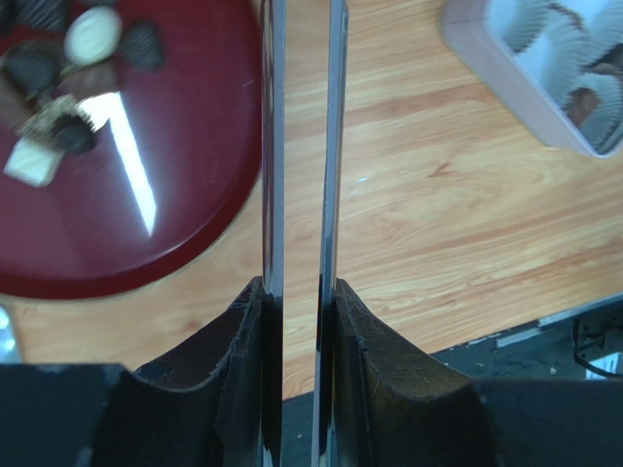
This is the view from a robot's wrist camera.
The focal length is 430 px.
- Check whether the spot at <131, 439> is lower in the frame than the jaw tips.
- Yes.
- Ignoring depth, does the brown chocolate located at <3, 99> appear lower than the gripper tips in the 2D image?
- No.
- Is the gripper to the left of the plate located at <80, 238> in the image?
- No.
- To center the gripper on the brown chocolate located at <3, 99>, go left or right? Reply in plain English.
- For alignment with the brown chocolate located at <3, 99>, the direction of travel is left.
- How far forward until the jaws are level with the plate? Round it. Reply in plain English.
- The approach-axis offset between the TCP and the plate is 5 inches.
